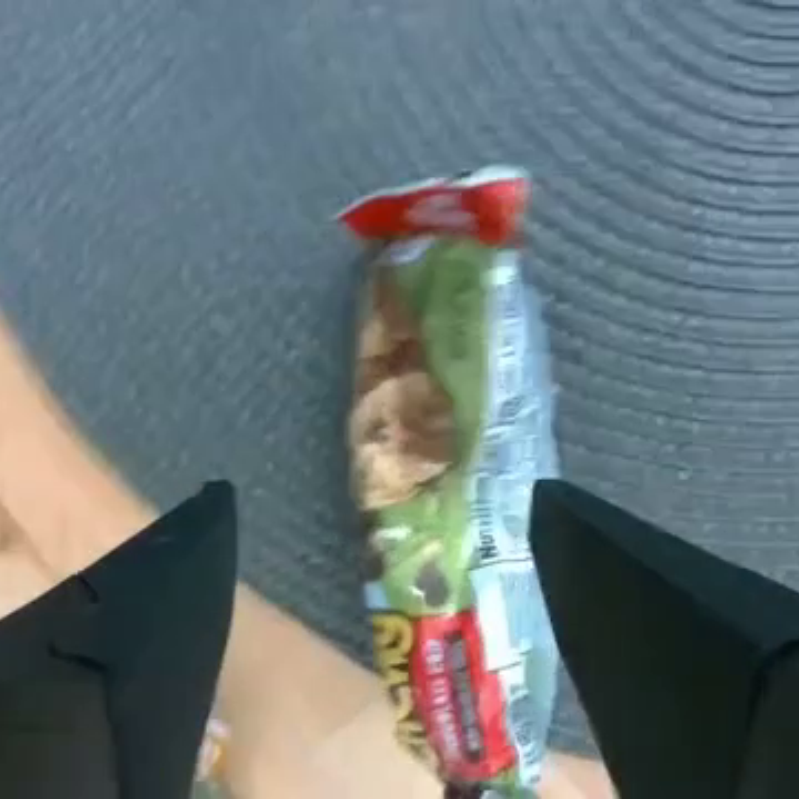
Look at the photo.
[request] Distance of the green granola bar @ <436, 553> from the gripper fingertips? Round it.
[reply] 1 inch
